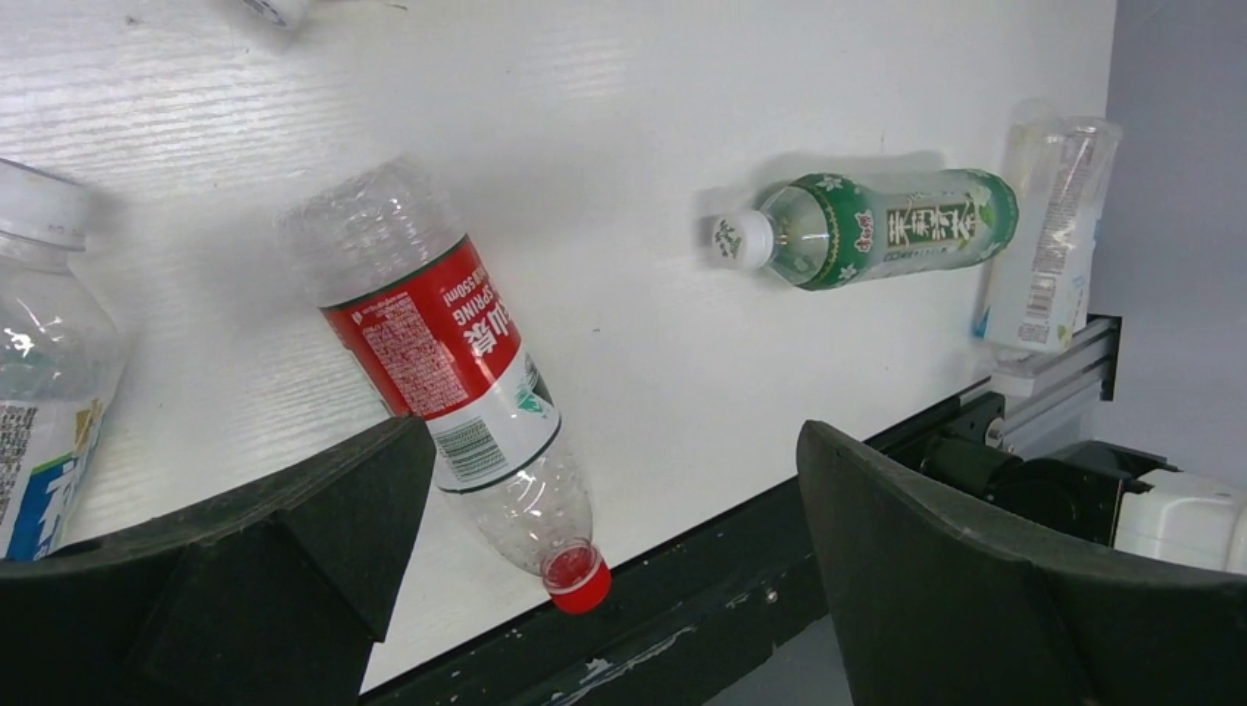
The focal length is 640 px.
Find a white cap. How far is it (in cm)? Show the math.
Position in the image: (44, 202)
Edges: (34, 238), (49, 176)
Span in pixels = √((49 - 34)² + (238 - 176)²) = 64 px
True span ≈ 1.9 cm
Distance from the camera = focal length × true span / span in pixels = 640 × 1.9 / 64 = 19.0 cm
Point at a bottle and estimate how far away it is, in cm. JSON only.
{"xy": [374, 243], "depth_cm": 21.7}
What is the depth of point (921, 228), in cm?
36.5
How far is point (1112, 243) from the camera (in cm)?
63.6
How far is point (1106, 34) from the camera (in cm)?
53.7
